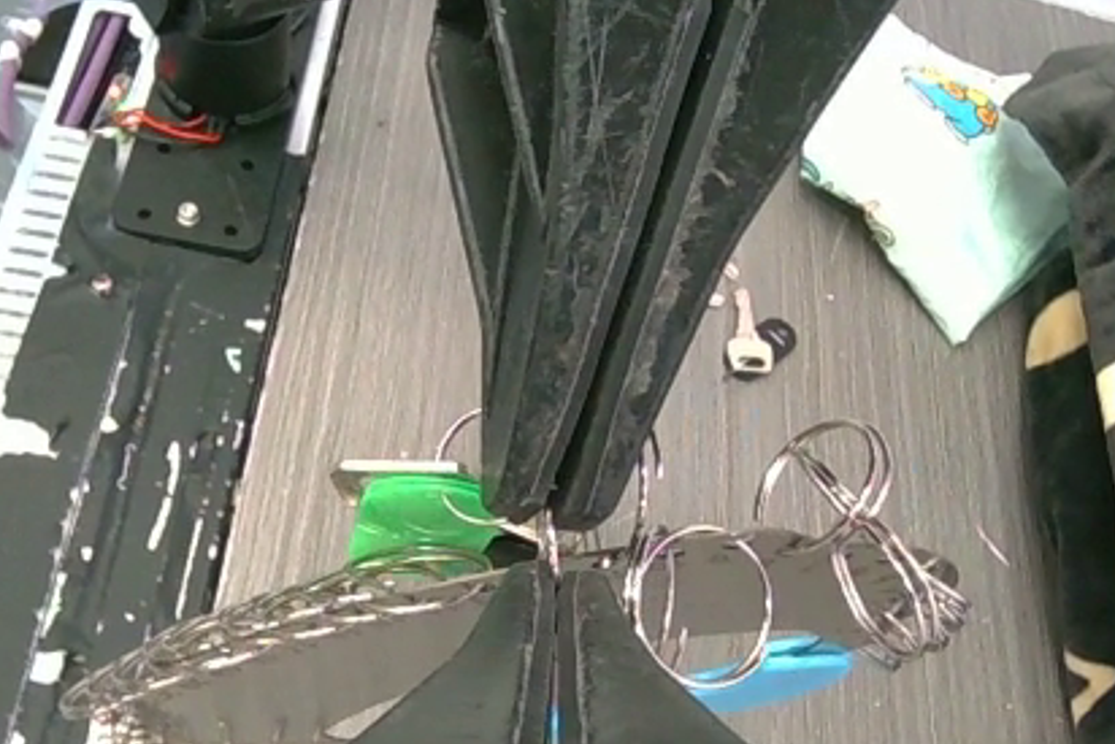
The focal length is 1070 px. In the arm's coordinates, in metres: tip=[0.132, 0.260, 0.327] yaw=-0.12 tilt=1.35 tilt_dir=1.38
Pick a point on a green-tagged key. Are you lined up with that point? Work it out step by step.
Green-tagged key: pixel (415, 523)
Spot straight below the gripper: (557, 591)
Gap right in the image ≈ -0.019 m
Gap up in the image ≈ 0.014 m
Image right, in the arm's axes = (cos(yaw), sin(yaw)) = (cos(-0.12), sin(-0.12)) = (0.993, -0.120)
Image up, in the arm's axes = (-sin(yaw), cos(yaw)) = (0.120, 0.993)
Move = gap right × image right + gap up × image up = -0.019 × (0.993, -0.120) + 0.014 × (0.120, 0.993) = (-0.017, 0.016) m
Goal = tip + move = (0.132, 0.260) + (-0.017, 0.016) = (0.115, 0.276) m
Distance to move = √((-0.017)² + 0.016²) = 0.023 m
Lined up (within 0.02 m)? 0.023 ≥ 0.02, so no
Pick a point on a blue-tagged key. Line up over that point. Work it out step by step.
Blue-tagged key: pixel (769, 675)
Spot straight below the gripper: (557, 591)
Gap right in the image ≈ 0.037 m
Gap up in the image ≈ -0.006 m
Image right, in the arm's axes = (cos(yaw), sin(yaw)) = (cos(-0.12), sin(-0.12)) = (0.993, -0.120)
Image up, in the arm's axes = (-sin(yaw), cos(yaw)) = (0.120, 0.993)
Move = gap right × image right + gap up × image up = 0.037 × (0.993, -0.120) + (-0.006) × (0.120, 0.993) = (0.036, -0.010) m
Goal = tip + move = (0.132, 0.260) + (0.036, -0.010) = (0.168, 0.250) m
Distance to move = √(0.036² + (-0.010)²) = 0.037 m
Already lined up (within 0.02 m)? 0.037 ≥ 0.02, so no
